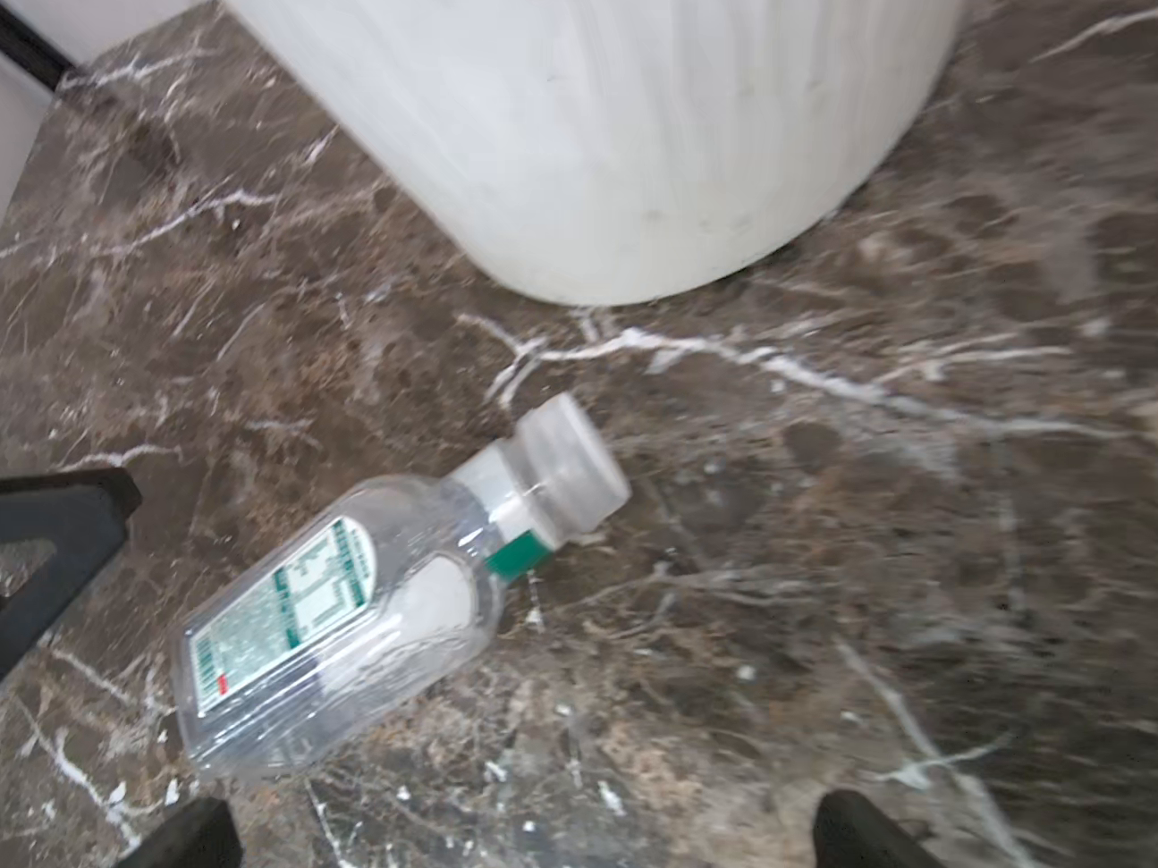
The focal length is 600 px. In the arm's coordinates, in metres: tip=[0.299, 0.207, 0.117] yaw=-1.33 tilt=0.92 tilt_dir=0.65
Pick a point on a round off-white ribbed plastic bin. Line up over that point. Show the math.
Round off-white ribbed plastic bin: at (624, 114)
Spot straight below the gripper: (677, 774)
Error right in the image: about 0.022 m, ignoring height (the point only appears left of the landing spot because of the viewpoint)
Error up in the image: about 0.147 m
Image right, in the arm's axes = (cos(yaw), sin(yaw)) = (cos(-1.33), sin(-1.33)) = (0.238, -0.971)
Image up, in the arm's axes = (-sin(yaw), cos(yaw)) = (0.971, 0.238)
Move = error right * image right + error up * image up = 0.022 * (0.238, -0.971) + 0.147 * (0.971, 0.238) = (0.148, 0.014) m
Target = tip + move = (0.299, 0.207) + (0.148, 0.014) = (0.447, 0.221) m
Length of the move = sqrt(0.148^2 + 0.014^2) = 0.149 m
Lined up to begin with (within 0.02 m)? 0.149 >= 0.02, so no
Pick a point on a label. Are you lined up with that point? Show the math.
Label: at (320, 587)
Spot straight below the gripper: (677, 774)
Error right in the image: about -0.090 m
Error up in the image: about 0.051 m
Image right, in the arm's axes = (cos(yaw), sin(yaw)) = (cos(-1.33), sin(-1.33)) = (0.238, -0.971)
Image up, in the arm's axes = (-sin(yaw), cos(yaw)) = (0.971, 0.238)
Move = error right * image right + error up * image up = -0.090 * (0.238, -0.971) + 0.051 * (0.971, 0.238) = (0.028, 0.100) m
Target = tip + move = (0.299, 0.207) + (0.028, 0.100) = (0.327, 0.307) m
Length of the move = sqrt(0.028^2 + 0.100^2) = 0.104 m
Lined up (within 0.02 m)? 0.104 >= 0.02, so no
